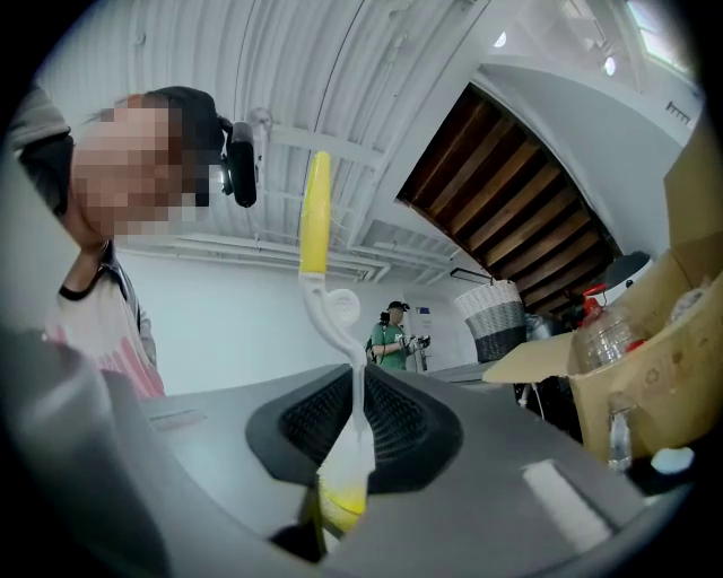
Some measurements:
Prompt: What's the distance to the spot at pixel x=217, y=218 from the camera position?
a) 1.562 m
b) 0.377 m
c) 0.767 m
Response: a) 1.562 m

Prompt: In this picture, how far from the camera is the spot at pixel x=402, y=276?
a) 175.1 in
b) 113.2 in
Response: b) 113.2 in

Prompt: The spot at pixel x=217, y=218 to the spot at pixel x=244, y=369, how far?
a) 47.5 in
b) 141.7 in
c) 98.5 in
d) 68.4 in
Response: d) 68.4 in

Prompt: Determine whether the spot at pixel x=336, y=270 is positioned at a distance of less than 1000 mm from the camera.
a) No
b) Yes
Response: a) No

